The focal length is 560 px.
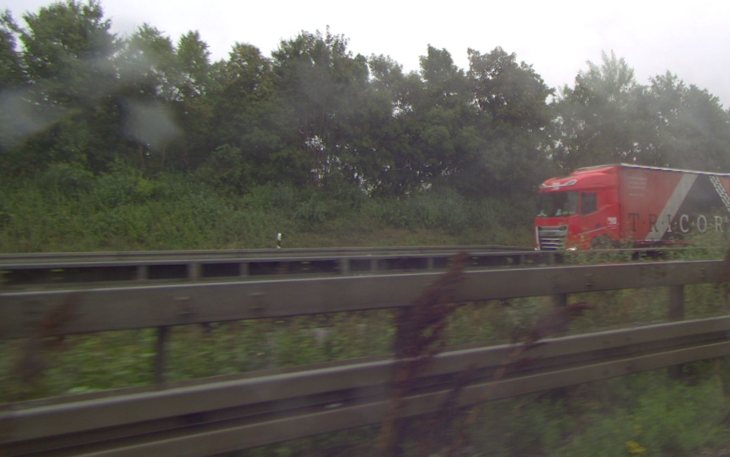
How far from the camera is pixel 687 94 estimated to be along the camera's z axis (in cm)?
4621

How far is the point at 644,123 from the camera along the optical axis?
44.1 metres

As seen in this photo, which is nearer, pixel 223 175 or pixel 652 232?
pixel 652 232

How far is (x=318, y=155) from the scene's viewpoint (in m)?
32.0

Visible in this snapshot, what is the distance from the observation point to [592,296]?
503 cm

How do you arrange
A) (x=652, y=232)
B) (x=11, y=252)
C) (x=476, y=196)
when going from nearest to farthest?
(x=11, y=252) < (x=652, y=232) < (x=476, y=196)

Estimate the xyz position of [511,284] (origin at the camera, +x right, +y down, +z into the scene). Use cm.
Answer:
(95, 35, 352)

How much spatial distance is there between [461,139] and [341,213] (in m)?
9.03

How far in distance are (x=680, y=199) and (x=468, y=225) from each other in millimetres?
10892

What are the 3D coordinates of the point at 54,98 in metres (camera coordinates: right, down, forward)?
(-14.32, -5.85, 27.45)

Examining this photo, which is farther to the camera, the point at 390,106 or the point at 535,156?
the point at 535,156

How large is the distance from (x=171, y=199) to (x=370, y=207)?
9.82m

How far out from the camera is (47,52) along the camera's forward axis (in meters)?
25.8

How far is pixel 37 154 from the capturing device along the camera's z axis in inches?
1070

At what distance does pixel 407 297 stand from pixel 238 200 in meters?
26.2

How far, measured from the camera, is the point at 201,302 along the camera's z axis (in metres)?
2.71

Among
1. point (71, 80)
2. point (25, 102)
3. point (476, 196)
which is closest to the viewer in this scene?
point (71, 80)

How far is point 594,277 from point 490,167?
31.5 meters

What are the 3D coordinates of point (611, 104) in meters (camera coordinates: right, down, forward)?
(18.67, -9.03, 40.13)

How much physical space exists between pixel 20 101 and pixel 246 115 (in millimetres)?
10500

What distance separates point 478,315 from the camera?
15.2 feet

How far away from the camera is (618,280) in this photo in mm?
3947
